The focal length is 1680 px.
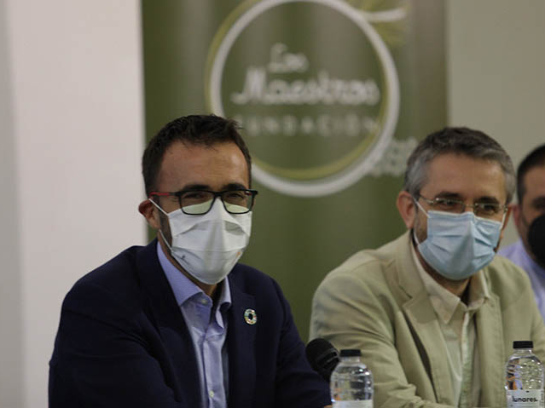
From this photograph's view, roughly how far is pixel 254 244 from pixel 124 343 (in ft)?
14.4

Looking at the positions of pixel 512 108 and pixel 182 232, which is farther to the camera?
pixel 512 108

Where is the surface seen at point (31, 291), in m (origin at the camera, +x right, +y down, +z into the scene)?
(-1.09, 0.40, 7.58)

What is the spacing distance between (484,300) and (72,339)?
189cm

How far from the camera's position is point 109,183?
8022mm

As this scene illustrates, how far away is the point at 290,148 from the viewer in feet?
28.8

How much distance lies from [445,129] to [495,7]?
17.1 ft

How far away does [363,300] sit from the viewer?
550cm

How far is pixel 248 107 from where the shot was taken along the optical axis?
8.55m

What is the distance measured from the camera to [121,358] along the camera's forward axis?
13.9 feet

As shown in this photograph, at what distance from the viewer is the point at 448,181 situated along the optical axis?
5.58 meters

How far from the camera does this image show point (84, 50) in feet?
25.9

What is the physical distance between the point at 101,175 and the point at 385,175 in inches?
72.3

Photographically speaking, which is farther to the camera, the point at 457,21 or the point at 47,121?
the point at 457,21

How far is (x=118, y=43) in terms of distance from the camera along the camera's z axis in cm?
811

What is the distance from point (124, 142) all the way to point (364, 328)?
9.76 ft

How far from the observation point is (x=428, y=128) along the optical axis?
9337mm

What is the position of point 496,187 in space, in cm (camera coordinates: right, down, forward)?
(75, -5, 558)

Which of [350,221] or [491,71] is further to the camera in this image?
[491,71]

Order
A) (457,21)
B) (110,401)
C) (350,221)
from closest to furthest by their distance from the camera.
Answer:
(110,401)
(350,221)
(457,21)

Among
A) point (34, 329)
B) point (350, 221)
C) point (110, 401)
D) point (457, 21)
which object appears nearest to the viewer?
point (110, 401)

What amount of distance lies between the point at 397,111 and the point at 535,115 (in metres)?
2.13

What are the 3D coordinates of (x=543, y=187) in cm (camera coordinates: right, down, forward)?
(117, -7, 725)
